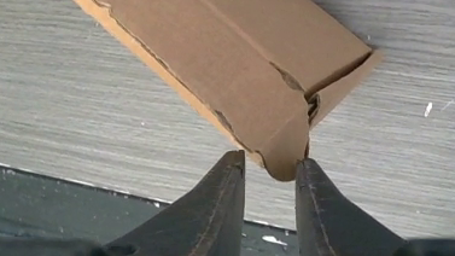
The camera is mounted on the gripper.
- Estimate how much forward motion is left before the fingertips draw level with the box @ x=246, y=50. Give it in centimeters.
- 3cm.
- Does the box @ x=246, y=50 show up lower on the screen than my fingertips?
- No.
